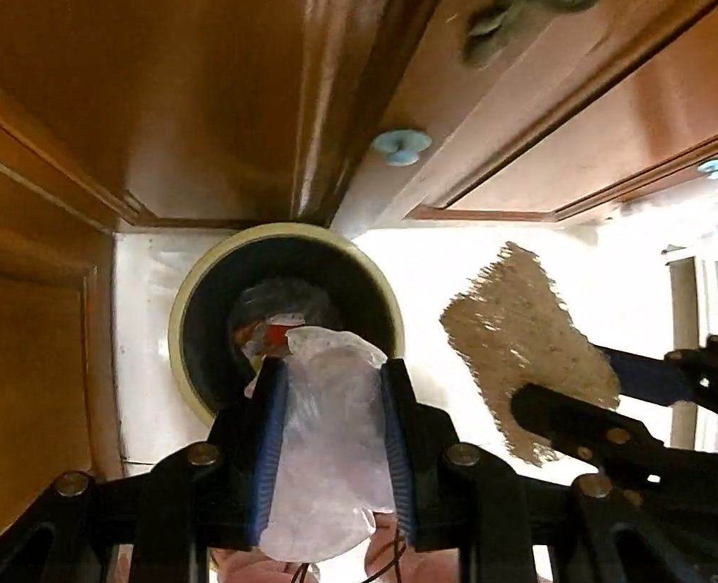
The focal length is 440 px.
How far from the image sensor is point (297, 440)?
4.57 inches

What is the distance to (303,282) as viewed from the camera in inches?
22.19

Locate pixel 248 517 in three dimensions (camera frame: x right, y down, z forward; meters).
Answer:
(-0.019, 0.040, 0.070)

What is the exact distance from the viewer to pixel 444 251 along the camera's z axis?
2.268 ft

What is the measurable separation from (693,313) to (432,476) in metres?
0.98

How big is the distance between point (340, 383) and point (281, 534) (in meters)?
0.05

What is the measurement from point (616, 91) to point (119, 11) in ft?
0.91

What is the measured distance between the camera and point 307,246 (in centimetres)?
48.5

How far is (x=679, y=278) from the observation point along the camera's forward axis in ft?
2.57

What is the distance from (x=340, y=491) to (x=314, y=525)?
0.01m

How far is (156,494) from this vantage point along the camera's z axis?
0.07 m

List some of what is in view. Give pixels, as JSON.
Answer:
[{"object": "crumpled clear plastic bag", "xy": [330, 447]}, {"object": "round trash bin", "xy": [204, 268]}, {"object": "pale floor", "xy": [147, 376]}]

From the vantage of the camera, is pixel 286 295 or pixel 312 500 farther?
pixel 286 295

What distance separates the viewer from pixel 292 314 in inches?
22.01

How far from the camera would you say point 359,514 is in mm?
119

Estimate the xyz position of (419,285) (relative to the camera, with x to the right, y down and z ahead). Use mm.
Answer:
(93, -9, 682)

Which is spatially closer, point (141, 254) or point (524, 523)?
point (524, 523)

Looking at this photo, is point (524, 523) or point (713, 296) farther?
point (713, 296)
